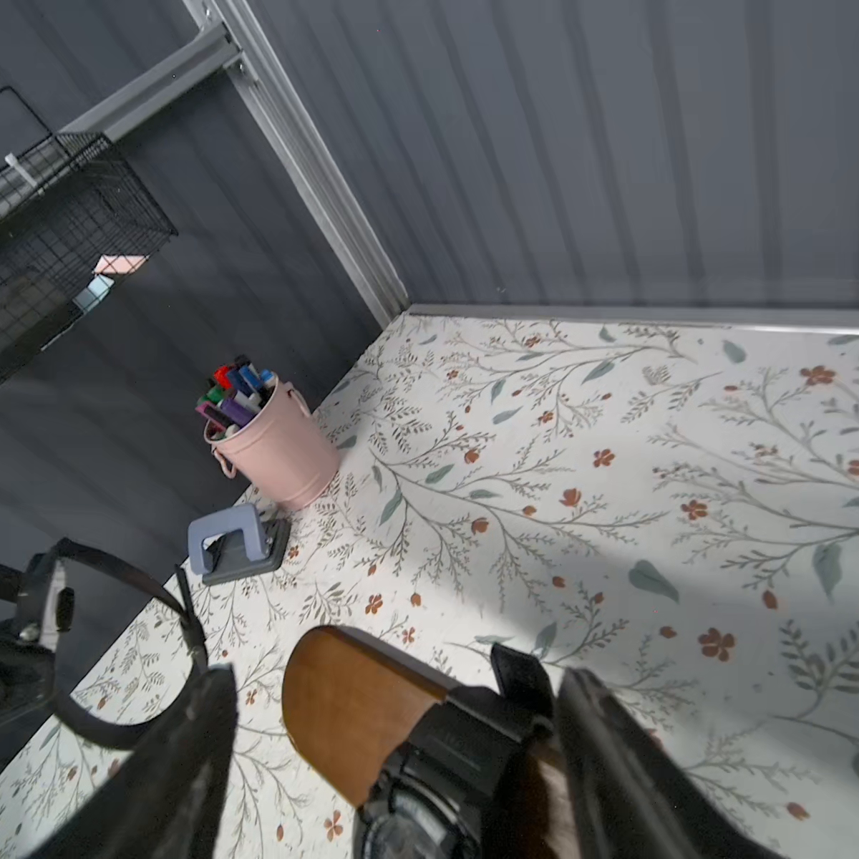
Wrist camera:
Would a small rightward shift of the gripper, as seen by the wrist camera, take it away from or toward the pink cup?
Answer: Away from
To stretch a string straight from the camera to one object, which needs the shorter string, the pink cup or the black watch?
Answer: The black watch
If the pink cup were packed so it is in the same image column as the black watch, would that mean pushing it left?
Answer: No
To approach the black watch from the side away from the grey hole punch, do I come in from the left or right, in the camera view?
Answer: Right
If someone wants to set a spoon beside the grey hole punch on the same side as the gripper, which side, right or left, in the camera's view should they use?
Answer: Right
Printing this photo line by line beginning at the top, would the pink cup start printing earlier than the black watch?
Answer: Yes
